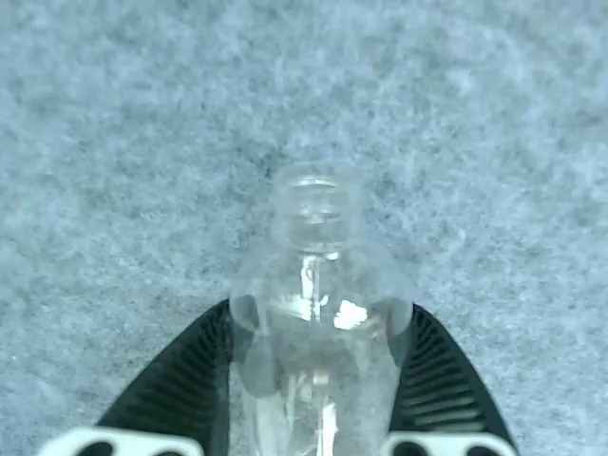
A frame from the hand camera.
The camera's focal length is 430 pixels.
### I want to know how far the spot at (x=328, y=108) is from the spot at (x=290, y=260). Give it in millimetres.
The distance is about 39 mm.

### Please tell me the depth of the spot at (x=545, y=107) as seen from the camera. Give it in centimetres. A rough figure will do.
It's about 10 cm away.

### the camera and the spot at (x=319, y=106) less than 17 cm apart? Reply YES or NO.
YES

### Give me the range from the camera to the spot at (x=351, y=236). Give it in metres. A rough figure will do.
Roughly 0.11 m.

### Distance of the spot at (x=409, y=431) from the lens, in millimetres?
I'd say 79 mm.

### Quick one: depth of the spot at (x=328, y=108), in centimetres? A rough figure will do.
Around 10 cm.

